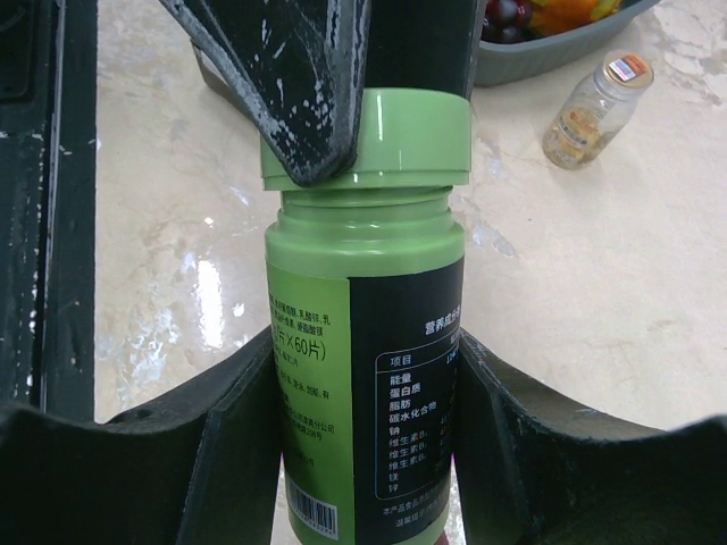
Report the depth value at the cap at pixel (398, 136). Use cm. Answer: 8.6 cm
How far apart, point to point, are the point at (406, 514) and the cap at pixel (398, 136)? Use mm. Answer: 89 mm
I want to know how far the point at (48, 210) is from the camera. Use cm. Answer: 36.3 cm
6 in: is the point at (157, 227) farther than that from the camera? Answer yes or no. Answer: Yes
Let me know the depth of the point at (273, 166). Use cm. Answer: 9.2 cm
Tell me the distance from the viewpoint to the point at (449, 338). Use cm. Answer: 10.7 cm
